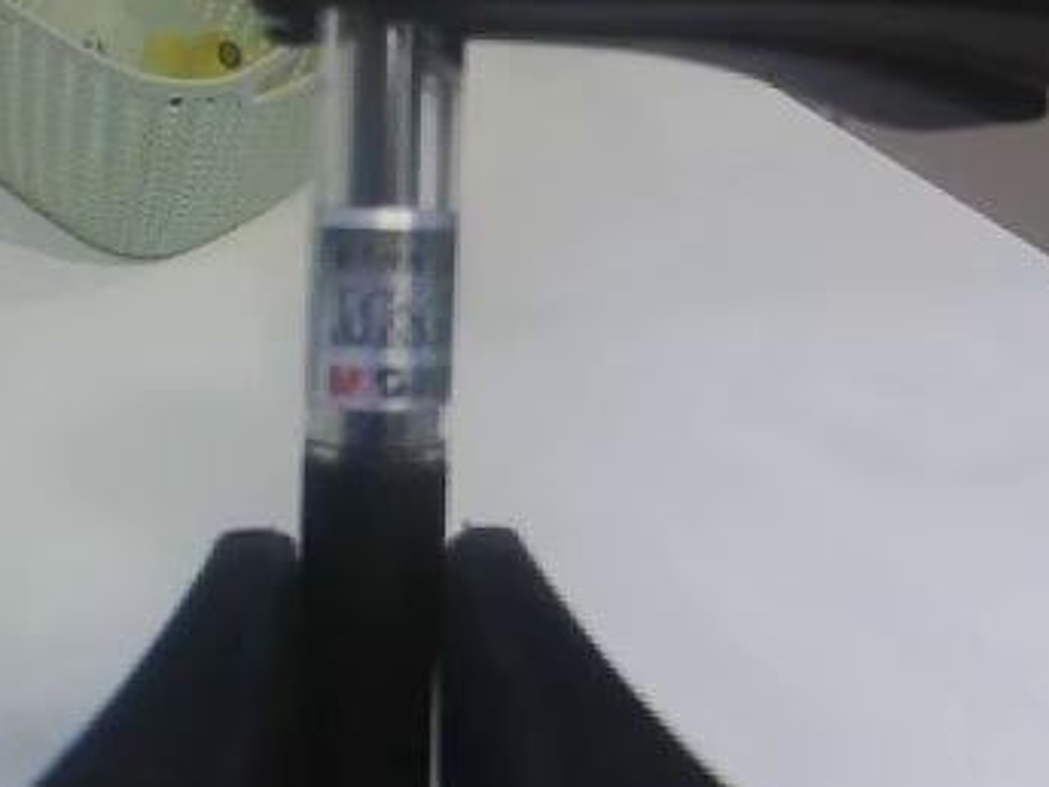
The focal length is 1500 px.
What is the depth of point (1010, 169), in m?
1.751
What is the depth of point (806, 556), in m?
0.493
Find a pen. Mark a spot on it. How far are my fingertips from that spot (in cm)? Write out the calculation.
Where the fingertips would meet: pixel (367, 640), depth ≈ 12.0 cm
Pen: pixel (373, 446), depth ≈ 10.5 cm
Forward = object depth − fingertip depth = 10.5 − 12.0 = -1.5 cm
Right of the fingertips ≈ 0.0 cm
Down from the fingertips ≈ -1.8 cm
Distance = √(forward² + right² + down²) = √((-1.5)² + 0.0² + (-1.8)²) = 2.3 cm
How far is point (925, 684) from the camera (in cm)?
46.5
